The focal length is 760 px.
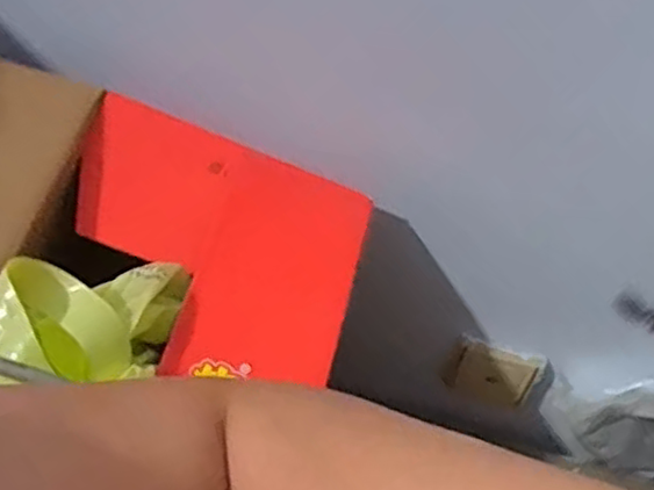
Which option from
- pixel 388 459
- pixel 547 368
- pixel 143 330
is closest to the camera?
pixel 388 459

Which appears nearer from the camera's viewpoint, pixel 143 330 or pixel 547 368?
pixel 143 330

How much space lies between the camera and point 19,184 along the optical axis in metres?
0.55

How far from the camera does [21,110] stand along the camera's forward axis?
0.53 meters

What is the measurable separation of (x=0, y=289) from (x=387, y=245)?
0.34 m

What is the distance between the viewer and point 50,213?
1.808 ft

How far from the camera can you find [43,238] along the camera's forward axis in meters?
0.55

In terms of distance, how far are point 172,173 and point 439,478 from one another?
14.38 inches

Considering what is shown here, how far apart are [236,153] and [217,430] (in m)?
0.31

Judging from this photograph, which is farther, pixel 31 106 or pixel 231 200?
pixel 231 200

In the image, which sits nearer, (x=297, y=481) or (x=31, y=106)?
(x=297, y=481)

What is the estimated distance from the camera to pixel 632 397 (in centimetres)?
67.6

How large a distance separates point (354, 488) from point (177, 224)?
0.33 meters

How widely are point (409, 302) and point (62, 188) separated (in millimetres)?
346

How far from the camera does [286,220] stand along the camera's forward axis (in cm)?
58.2

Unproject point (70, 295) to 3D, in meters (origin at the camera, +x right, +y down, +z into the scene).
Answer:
(-0.156, 0.031, 0.477)

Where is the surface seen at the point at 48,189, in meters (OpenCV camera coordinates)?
(-0.196, -0.039, 0.554)

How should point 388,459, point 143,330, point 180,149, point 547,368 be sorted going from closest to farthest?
point 388,459, point 143,330, point 180,149, point 547,368

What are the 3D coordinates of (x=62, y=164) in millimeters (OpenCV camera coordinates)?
(-186, -57, 555)

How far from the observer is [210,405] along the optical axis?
0.32m

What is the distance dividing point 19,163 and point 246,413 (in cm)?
31.9

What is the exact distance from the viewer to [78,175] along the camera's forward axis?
1.784ft

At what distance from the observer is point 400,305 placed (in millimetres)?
750
